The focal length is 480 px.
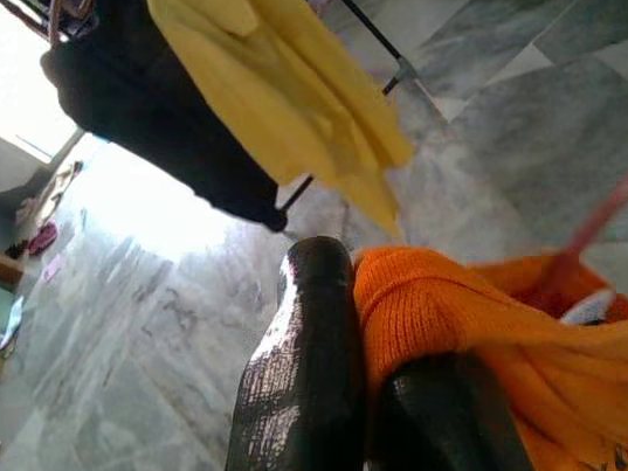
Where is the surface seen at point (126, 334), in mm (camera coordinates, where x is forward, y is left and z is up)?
(1506, 591, -314)

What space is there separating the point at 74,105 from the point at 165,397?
94.0 centimetres

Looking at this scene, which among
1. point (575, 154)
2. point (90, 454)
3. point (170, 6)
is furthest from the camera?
point (90, 454)

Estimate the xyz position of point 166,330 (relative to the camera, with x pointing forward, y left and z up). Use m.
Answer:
(1.394, 0.431, -0.277)

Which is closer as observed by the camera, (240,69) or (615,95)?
(240,69)

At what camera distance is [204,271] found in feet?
4.664

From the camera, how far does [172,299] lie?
1.447 m

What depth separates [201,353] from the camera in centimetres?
124.9

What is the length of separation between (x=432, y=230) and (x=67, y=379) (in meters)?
1.321

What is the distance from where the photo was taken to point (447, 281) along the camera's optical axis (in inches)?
2.70

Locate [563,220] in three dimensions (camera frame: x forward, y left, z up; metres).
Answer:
(0.848, -0.448, 0.027)

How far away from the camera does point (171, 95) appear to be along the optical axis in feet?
1.847

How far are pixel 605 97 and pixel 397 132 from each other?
0.441 m

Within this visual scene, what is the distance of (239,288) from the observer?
128.7cm

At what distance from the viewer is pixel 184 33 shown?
50.3 cm

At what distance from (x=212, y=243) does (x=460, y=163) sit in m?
0.789

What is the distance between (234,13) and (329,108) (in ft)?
0.642

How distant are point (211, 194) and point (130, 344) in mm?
953

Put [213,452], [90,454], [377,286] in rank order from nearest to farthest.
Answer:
[377,286] → [213,452] → [90,454]

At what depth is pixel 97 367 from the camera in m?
1.518

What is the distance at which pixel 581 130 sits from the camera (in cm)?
90.5

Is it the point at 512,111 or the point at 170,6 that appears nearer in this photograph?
the point at 170,6
